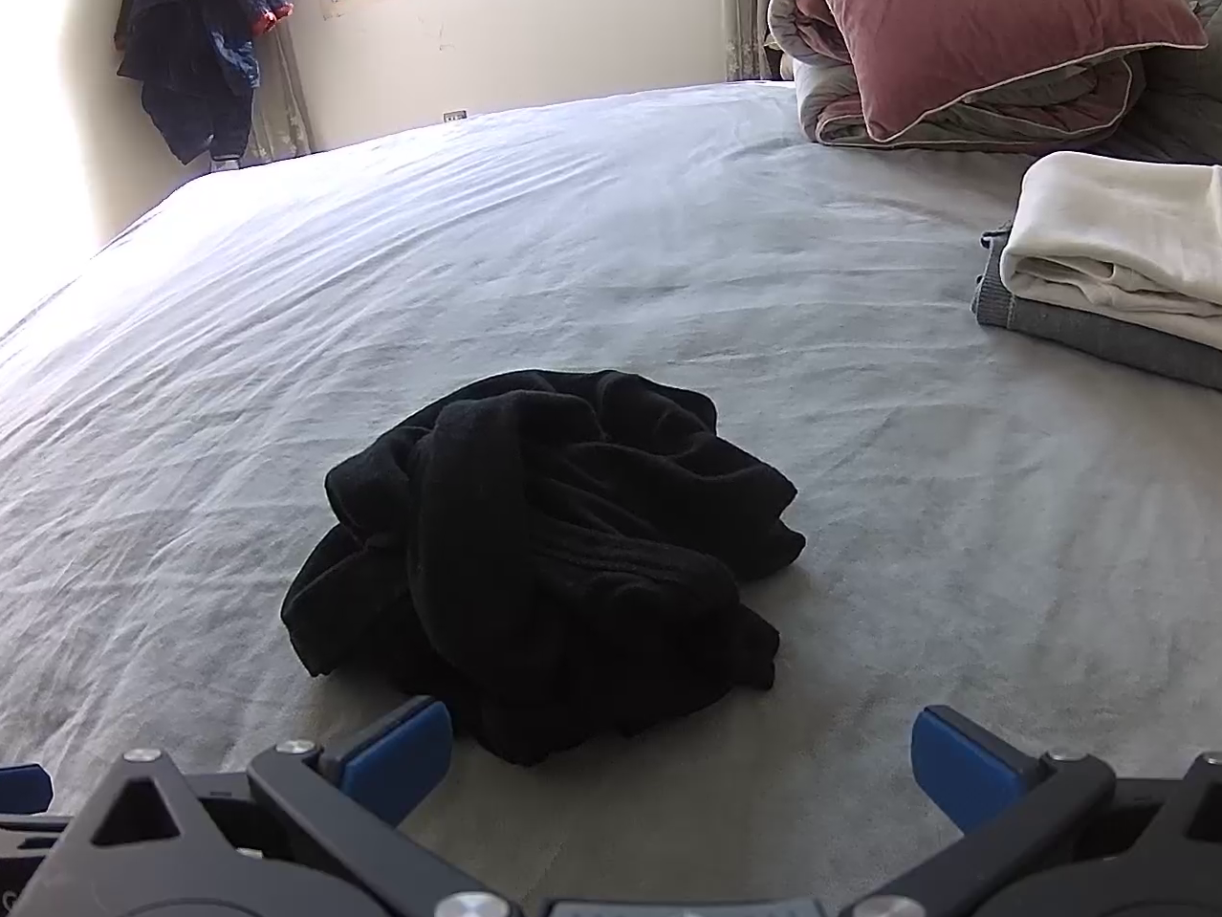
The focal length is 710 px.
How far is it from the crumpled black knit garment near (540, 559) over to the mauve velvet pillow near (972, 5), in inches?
~28.1 inches

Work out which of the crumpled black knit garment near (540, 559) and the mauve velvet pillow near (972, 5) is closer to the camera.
That would be the crumpled black knit garment.

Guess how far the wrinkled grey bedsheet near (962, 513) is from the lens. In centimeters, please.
Depth: 29.5 centimeters.

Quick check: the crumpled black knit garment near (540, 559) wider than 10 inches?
no

